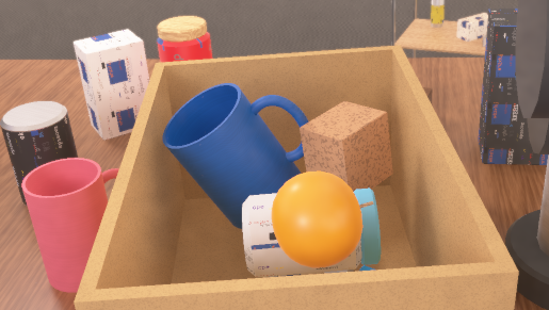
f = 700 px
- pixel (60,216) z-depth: 64.1 cm.
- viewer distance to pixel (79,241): 65.8 cm.
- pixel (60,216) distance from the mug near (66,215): 0.6 cm.
